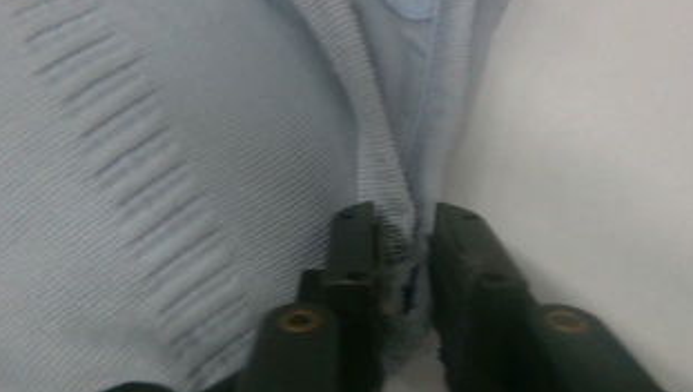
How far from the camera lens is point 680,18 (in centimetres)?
15.6

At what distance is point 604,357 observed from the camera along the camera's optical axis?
0.196 ft

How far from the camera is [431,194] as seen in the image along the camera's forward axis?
0.376 feet

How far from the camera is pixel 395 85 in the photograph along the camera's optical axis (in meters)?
0.133

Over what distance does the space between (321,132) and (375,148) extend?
12 millimetres

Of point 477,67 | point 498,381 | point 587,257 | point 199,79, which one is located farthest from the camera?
point 477,67

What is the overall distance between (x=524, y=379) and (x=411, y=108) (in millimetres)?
82

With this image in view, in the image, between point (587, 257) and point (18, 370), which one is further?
point (587, 257)

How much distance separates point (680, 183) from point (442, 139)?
73mm

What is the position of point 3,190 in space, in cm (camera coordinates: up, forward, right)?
(0.1, 8.7, -6.1)

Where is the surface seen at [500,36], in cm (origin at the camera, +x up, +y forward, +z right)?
(5.1, 15.6, 4.9)

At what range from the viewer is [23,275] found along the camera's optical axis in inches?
3.38

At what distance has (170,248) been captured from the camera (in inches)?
3.42

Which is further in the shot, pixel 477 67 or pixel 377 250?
pixel 477 67

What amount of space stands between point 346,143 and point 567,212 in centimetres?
6.9

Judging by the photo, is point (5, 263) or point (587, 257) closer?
point (5, 263)

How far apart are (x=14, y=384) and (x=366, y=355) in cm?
6.3

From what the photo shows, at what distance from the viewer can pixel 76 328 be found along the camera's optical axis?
0.084m

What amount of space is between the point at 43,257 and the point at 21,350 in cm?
1.7

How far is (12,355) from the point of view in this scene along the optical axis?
0.085m

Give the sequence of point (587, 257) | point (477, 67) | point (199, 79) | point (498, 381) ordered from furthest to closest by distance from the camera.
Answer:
point (477, 67) > point (587, 257) > point (199, 79) > point (498, 381)

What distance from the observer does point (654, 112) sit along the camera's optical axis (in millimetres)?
144

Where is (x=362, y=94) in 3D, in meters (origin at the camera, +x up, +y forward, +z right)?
(0.022, 0.106, 0.004)
